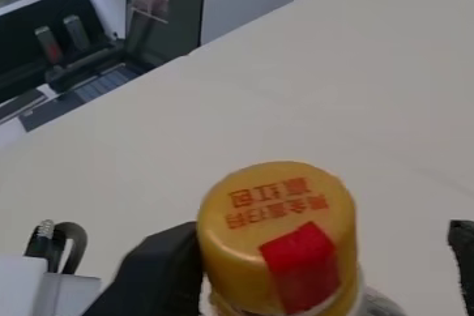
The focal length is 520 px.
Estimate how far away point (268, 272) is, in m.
0.08
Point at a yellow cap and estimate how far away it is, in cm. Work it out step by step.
Location: (276, 227)
Edges: (204, 258), (355, 250)
Span in the image = sqrt((355 - 204)**2 + (258 - 250)**2) = 151 px
True span ~ 2.5 cm
Distance from the camera = focal length * true span / span in the image = 520 * 2.5 / 151 = 8.6 cm
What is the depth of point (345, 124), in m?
0.42
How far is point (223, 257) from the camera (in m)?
0.08
